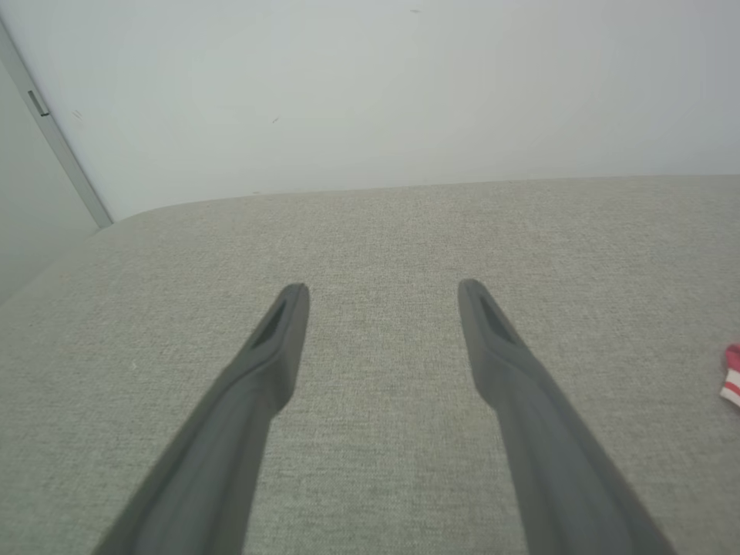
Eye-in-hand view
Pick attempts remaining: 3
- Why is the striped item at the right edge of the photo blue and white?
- The striped item at the right edge is red and white, not blue and white.
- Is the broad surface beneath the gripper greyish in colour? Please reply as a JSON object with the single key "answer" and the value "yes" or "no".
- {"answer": "yes"}
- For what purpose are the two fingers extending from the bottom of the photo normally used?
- Grasping and holding objects
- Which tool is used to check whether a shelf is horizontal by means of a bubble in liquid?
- A spirit level
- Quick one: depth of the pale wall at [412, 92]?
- I'd say 20.3 in.
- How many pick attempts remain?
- There are 3 pick attempts remaining.
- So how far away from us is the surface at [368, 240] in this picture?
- It's 12.5 in away.
